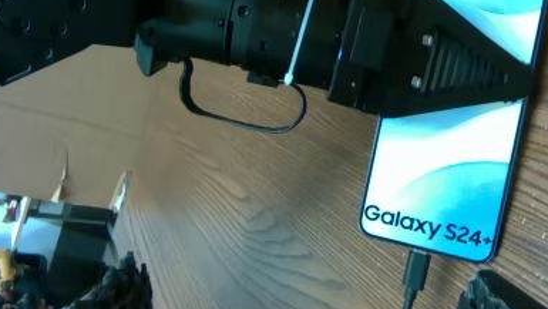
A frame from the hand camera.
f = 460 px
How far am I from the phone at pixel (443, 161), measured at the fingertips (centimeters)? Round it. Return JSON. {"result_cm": 18}
